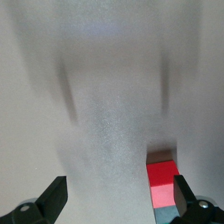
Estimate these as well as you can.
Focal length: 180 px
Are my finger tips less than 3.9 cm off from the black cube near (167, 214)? no
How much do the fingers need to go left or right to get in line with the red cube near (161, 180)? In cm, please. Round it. right by 4 cm
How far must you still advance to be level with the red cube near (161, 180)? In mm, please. 31 mm
